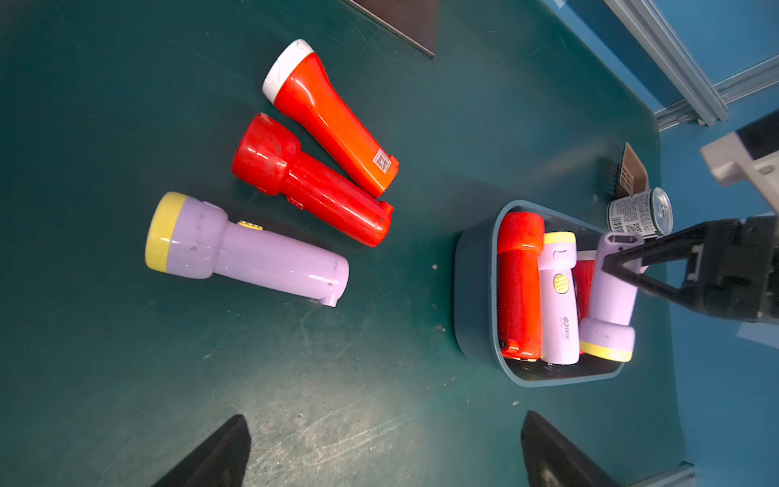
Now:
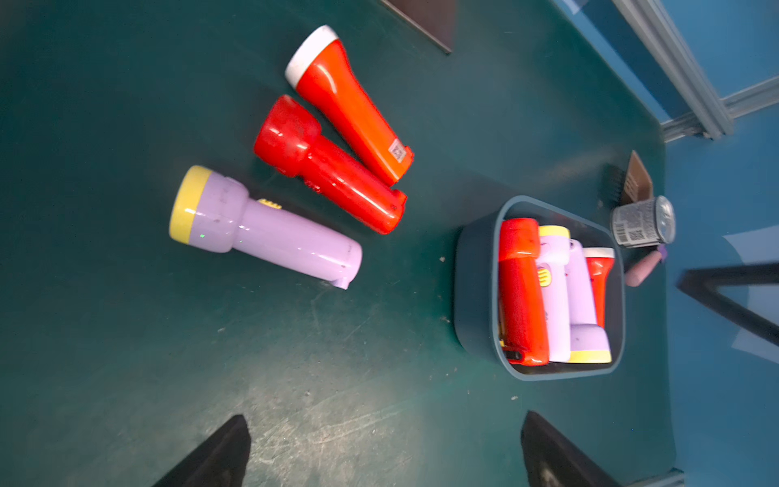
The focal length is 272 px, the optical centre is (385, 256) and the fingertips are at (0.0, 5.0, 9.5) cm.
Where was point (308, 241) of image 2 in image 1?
[292, 261]
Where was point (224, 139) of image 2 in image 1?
[202, 161]
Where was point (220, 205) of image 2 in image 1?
[197, 232]
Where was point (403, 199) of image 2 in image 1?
[390, 210]
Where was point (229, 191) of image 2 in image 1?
[205, 217]
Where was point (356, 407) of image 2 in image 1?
[352, 425]
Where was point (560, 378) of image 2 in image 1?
[563, 383]
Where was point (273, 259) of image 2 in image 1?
[257, 281]
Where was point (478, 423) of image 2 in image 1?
[479, 432]
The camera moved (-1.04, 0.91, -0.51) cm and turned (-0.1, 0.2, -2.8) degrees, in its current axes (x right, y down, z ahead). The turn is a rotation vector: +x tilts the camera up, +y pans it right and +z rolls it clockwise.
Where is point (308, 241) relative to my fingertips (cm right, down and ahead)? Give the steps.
Match in image 1: (292, 261)
Lens distortion: small
With the camera's turn undone = (292, 261) rotated by (0.1, -0.2, 2.8) degrees = (291, 256)
Shift in x = 291 - 308 = -17 px
Pixels from centre = 291 - 385 = -94 px
Depth = (focal length * move right - pixels from centre * move ahead) / shift = (272 * (-1.04) - (-94) * (-0.51)) / (-17) = (-282.88 - 47.94) / (-17) = -330.82 / (-17) = 19.5 cm
Right of the camera = (x - centre x) * depth / focal length = (308 - 385) * 19.5 / 272 = -5.5 cm
Down from the camera = (y - centre y) * depth / focal length = (241 - 256) * 19.5 / 272 = -1.1 cm
Offset = (right, down, depth) - fingertips = (-5.5, -1.1, 19.5) - (0.0, 5.0, 9.5) = (-5.5, -6.1, 10.0) cm
If I closed now, would that point be between the fingertips? no
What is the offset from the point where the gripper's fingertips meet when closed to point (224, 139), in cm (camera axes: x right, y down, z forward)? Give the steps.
Match in image 1: (202, 161)
Lens distortion: small
With the camera's turn undone = (202, 161) rotated by (0.1, -0.2, 2.8) degrees = (205, 151)
Shift in x = 205 - 224 = -19 px
Pixels from centre = 205 - 385 = -180 px
Depth = (focal length * move right - pixels from centre * move ahead) / shift = (272 * (-1.04) - (-180) * (-0.51)) / (-19) = (-282.88 - 91.8) / (-19) = -374.68 / (-19) = 19.7 cm
Right of the camera ≈ -11.6 cm
Down from the camera ≈ -7.9 cm
Offset = (right, down, depth) - fingertips = (-11.6, -7.9, 19.7) - (0.0, 5.0, 9.5) = (-11.6, -12.9, 10.2) cm
If I closed now, would that point be between the fingertips? no
